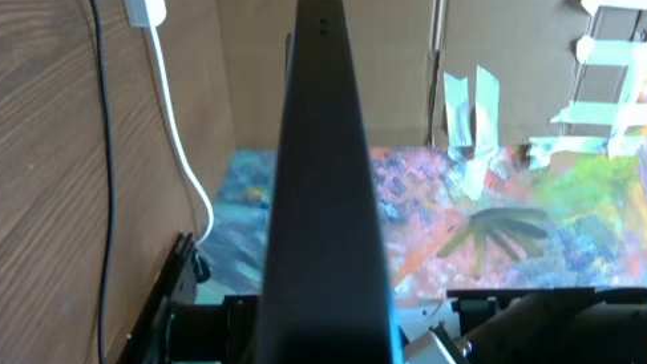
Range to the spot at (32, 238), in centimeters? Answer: 31.2 centimeters.
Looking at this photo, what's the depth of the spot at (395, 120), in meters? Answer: 0.969 meters.
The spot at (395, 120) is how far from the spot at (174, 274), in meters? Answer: 0.607 meters.
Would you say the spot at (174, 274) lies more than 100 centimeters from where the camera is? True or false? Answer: False.
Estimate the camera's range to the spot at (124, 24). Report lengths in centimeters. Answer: 45.7 centimeters.
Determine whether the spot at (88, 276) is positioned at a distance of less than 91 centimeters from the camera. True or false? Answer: True.
